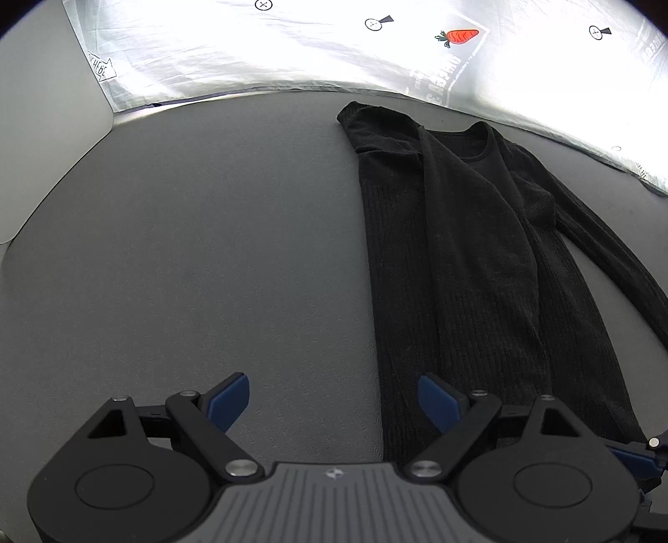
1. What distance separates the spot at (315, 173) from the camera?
0.34 metres.
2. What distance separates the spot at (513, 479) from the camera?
0.05 metres.
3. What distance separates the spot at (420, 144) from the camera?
0.34 metres.
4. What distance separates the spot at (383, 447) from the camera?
0.18 metres.
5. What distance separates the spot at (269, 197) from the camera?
0.31 metres.
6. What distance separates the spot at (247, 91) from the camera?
0.51 metres.
